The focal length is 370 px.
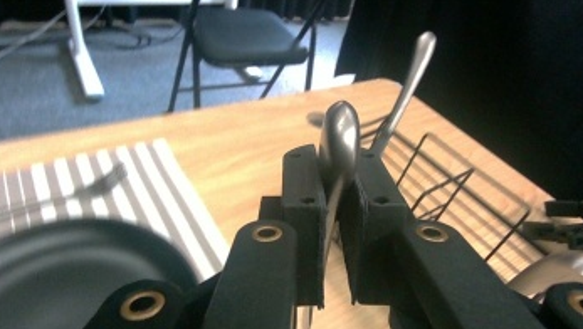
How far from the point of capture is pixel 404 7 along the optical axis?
152.7cm

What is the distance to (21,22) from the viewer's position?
1.802 m

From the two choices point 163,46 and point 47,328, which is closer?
point 47,328

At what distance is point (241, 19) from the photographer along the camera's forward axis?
4.272 feet

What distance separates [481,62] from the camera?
4.546 feet

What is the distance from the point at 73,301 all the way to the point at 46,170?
0.593ft

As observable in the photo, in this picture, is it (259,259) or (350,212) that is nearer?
(259,259)

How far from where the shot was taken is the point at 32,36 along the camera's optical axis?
1.759m

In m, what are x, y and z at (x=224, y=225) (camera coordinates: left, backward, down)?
(0.074, -0.406, 0.068)

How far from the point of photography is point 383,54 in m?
1.671

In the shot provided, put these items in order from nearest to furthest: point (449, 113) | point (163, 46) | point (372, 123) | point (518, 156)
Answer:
1. point (372, 123)
2. point (518, 156)
3. point (449, 113)
4. point (163, 46)

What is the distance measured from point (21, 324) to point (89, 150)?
0.732 feet

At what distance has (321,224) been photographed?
78 mm

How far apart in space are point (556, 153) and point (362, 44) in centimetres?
85.9

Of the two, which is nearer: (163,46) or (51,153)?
(51,153)

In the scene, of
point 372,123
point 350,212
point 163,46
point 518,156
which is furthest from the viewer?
point 163,46

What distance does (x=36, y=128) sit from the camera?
1333mm

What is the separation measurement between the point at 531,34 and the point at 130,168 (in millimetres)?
1354

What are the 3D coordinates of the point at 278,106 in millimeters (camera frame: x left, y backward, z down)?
(22, -611, -97)

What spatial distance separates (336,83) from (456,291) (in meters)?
2.008

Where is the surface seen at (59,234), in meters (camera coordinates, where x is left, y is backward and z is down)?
(0.209, -0.328, 0.063)

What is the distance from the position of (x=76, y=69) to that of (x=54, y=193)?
153.3 cm

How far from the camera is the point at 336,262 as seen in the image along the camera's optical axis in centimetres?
39.7
